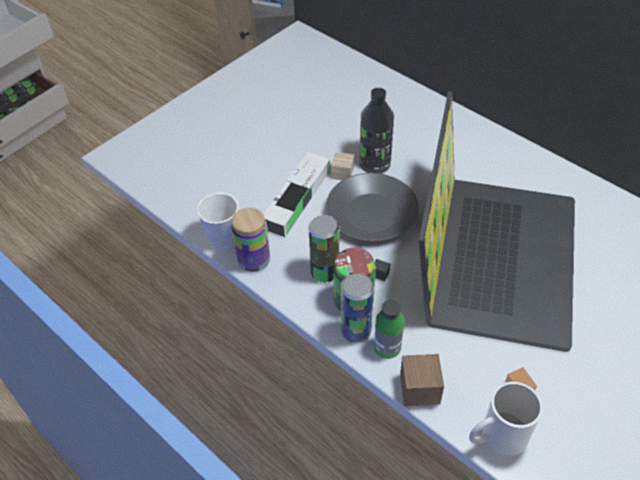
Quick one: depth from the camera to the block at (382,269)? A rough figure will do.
1.3m

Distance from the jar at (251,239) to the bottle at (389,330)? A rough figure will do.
0.3m

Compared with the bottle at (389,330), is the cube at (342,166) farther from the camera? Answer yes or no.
Yes

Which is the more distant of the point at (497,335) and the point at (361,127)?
The point at (361,127)

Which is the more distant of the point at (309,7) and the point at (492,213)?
The point at (309,7)

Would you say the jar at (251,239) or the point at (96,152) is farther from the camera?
The point at (96,152)

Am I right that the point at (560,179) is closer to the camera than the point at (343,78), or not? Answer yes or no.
Yes

